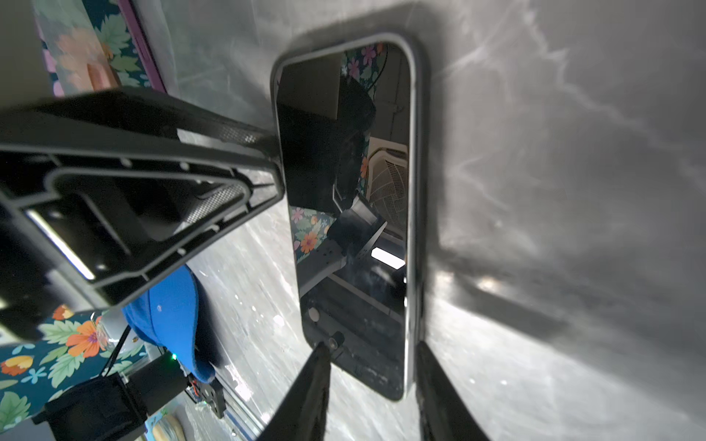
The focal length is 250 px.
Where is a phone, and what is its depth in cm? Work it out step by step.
Location: (346, 104)
Opposite edges: (342, 43), (379, 393)
Apparent size = sqrt((379 - 342)^2 + (393 - 43)^2) = 352 px
True size: about 15.1 cm
Depth = focal length * true size / apparent size = 250 * 15.1 / 352 = 10.7 cm
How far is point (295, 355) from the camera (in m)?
0.202
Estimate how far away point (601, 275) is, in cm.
7.5
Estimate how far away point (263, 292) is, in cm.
20.1
